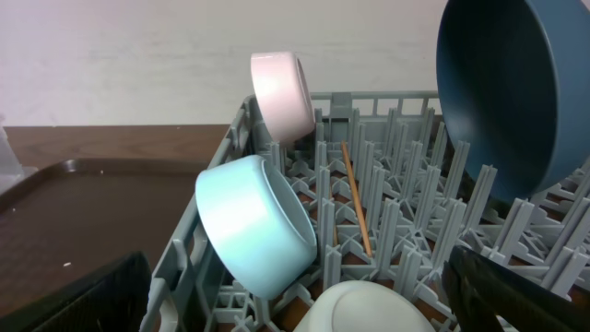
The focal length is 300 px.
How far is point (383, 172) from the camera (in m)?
0.293
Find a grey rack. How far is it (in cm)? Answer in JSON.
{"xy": [406, 231], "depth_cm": 32.4}
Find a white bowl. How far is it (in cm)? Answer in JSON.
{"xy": [281, 92], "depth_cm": 31.8}
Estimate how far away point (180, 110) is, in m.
0.614
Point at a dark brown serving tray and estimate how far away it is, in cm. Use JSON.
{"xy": [55, 197], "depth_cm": 41.4}
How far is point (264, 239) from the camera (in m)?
0.202
